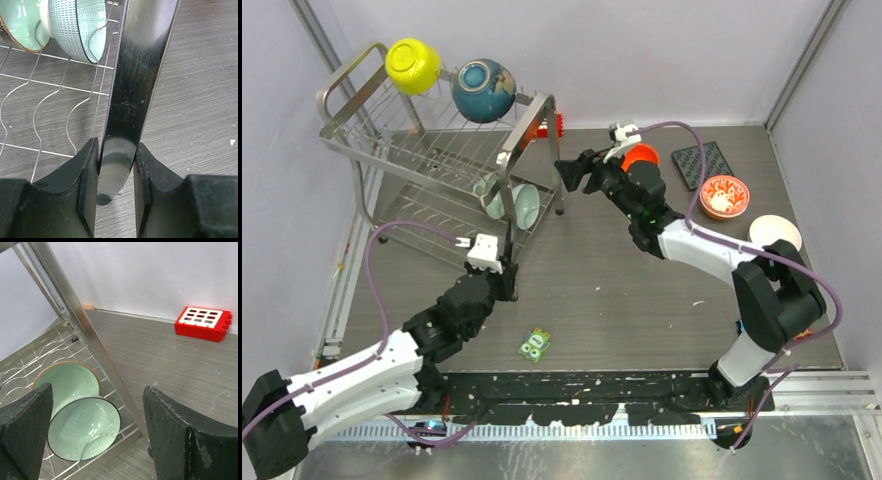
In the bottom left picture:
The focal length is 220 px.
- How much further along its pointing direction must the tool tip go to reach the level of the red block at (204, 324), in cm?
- 26.5 cm.
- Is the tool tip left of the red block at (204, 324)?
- Yes.
